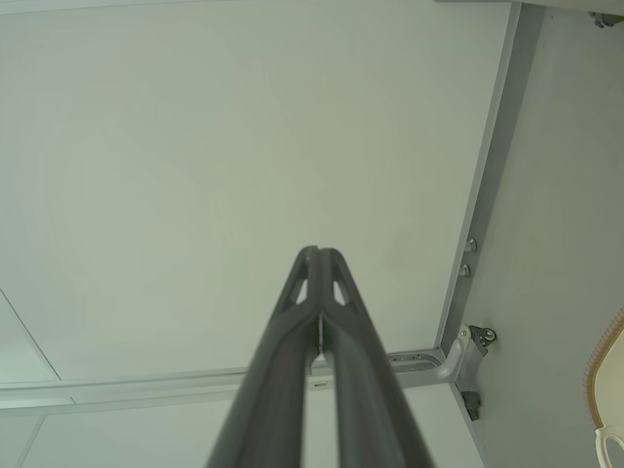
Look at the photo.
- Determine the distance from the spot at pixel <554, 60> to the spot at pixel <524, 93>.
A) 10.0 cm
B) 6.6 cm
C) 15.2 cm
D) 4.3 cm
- A
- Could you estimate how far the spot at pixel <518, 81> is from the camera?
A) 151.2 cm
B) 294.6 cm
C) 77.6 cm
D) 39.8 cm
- C
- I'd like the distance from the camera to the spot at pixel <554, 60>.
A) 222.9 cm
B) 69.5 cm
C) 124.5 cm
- B
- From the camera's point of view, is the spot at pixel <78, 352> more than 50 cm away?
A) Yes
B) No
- A
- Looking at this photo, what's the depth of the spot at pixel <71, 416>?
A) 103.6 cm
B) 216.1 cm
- A
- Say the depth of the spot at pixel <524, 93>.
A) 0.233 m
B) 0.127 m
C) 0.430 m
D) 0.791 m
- D
